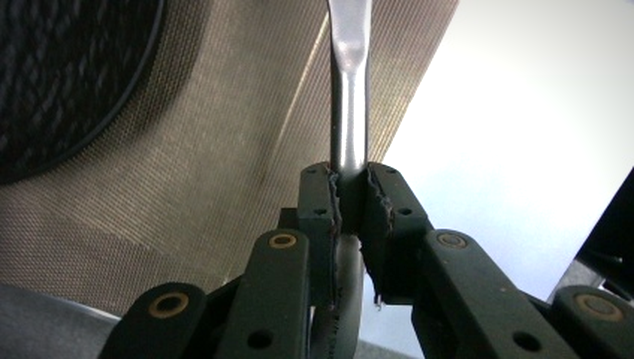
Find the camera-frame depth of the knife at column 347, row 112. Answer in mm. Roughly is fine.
87 millimetres

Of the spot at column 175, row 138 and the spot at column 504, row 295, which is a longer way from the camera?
The spot at column 175, row 138

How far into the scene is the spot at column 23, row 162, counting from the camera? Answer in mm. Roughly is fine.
139 millimetres

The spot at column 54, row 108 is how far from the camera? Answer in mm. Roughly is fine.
139 millimetres

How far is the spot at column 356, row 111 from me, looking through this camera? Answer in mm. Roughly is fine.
86 millimetres

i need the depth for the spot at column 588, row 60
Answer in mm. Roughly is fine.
156 millimetres

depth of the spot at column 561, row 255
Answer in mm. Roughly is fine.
184 millimetres

